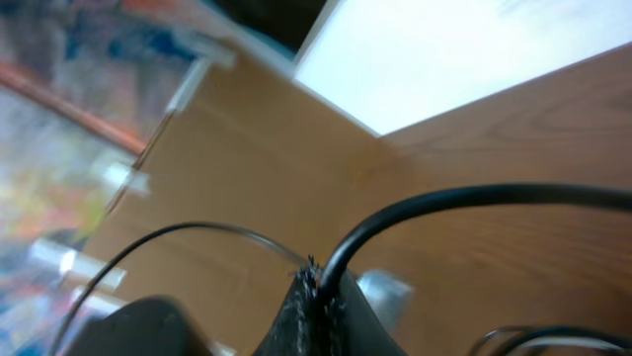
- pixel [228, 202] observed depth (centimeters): 94.7
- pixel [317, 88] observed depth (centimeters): 103.3
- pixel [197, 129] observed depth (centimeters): 93.3
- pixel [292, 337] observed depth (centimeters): 6.1
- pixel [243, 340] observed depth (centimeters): 93.8
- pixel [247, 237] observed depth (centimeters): 95.8
